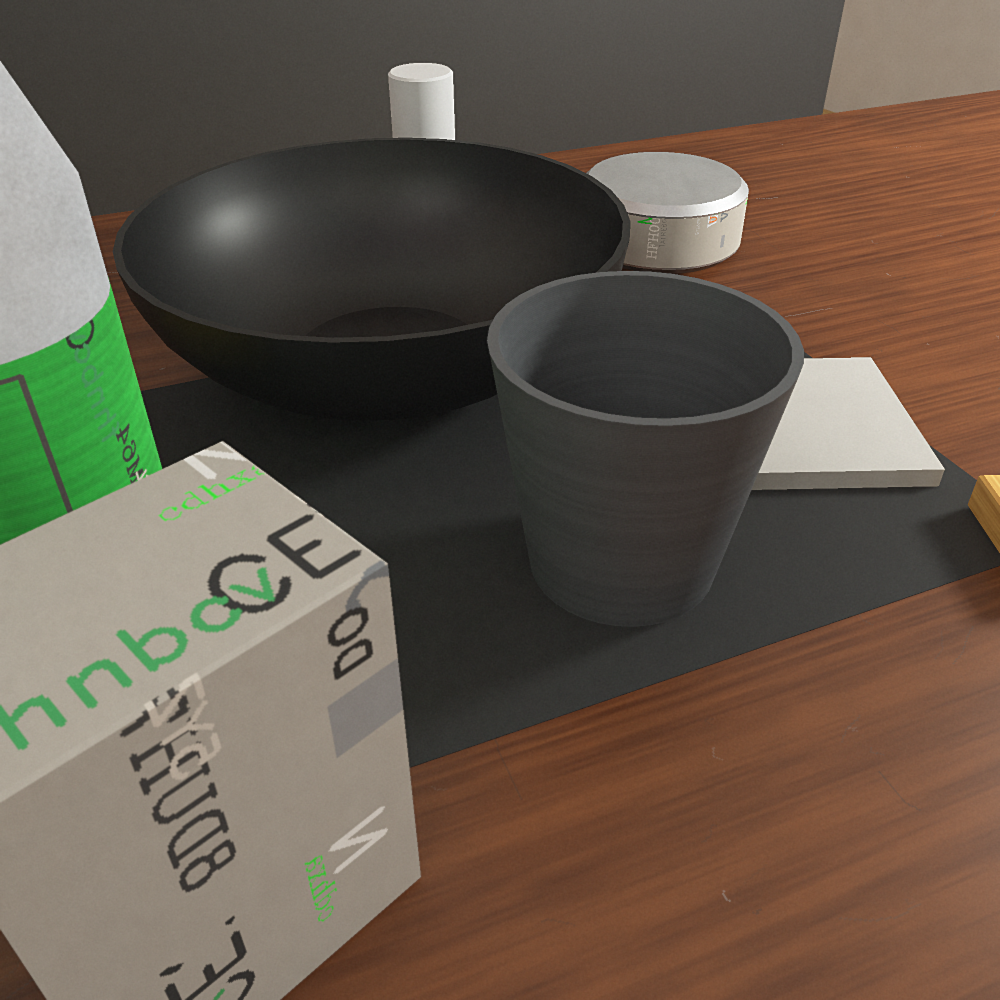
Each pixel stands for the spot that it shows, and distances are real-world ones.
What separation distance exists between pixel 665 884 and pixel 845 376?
0.773 feet

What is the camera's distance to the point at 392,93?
446 mm

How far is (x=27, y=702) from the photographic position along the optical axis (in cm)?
13.6

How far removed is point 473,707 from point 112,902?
125 millimetres

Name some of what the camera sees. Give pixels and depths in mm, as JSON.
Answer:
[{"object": "can", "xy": [676, 209], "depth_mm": 453}, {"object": "bowl", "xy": [360, 267], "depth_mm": 452}]

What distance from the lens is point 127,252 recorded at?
0.358 metres

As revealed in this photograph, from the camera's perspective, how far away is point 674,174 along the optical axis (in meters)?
0.486

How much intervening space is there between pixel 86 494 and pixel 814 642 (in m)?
0.201

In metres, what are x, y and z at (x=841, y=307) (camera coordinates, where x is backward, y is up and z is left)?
(-0.446, 0.090, -0.160)

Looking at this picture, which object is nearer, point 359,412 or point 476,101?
point 359,412

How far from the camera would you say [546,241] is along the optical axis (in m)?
0.429

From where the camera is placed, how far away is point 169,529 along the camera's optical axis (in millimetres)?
166

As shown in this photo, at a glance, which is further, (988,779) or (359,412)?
(359,412)

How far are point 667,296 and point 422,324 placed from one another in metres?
0.162

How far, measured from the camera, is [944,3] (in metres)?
2.821

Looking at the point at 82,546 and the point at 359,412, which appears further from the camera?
the point at 359,412

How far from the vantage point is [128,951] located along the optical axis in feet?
0.513

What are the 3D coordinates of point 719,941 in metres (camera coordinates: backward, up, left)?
(-0.210, -0.097, -0.048)
